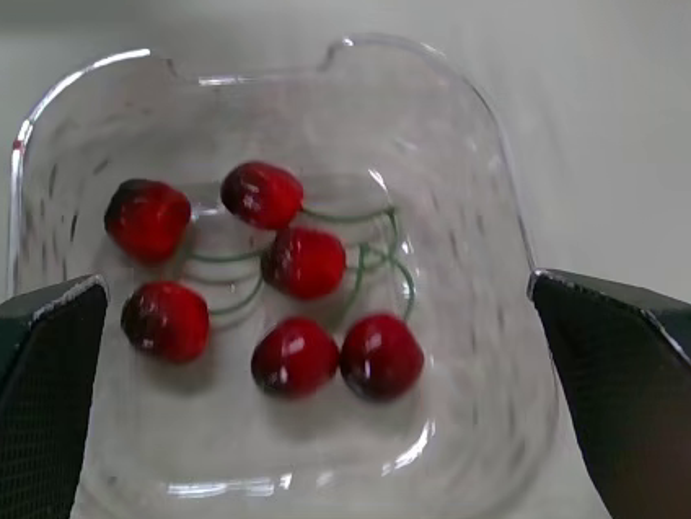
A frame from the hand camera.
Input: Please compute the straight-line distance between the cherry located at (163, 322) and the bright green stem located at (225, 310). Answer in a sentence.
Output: The Euclidean distance from the cherry located at (163, 322) to the bright green stem located at (225, 310) measures 29 millimetres.
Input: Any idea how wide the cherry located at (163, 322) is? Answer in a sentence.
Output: The width across the cherry located at (163, 322) works out to 32 millimetres.
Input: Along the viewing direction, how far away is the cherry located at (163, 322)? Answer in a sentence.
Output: In this image, the depth of the cherry located at (163, 322) is roughly 229 millimetres.
